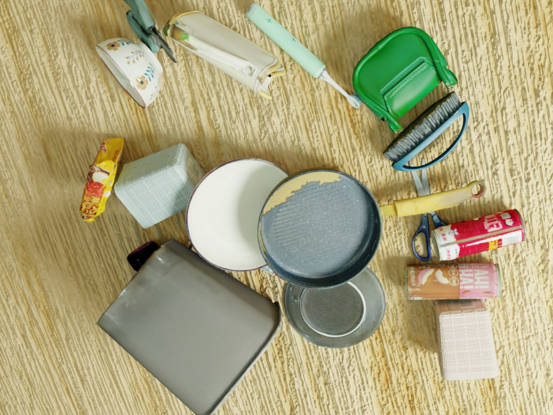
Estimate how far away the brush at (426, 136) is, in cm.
80.0
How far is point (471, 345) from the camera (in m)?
0.815
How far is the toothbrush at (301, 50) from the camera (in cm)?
81.2
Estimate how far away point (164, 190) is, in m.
0.816
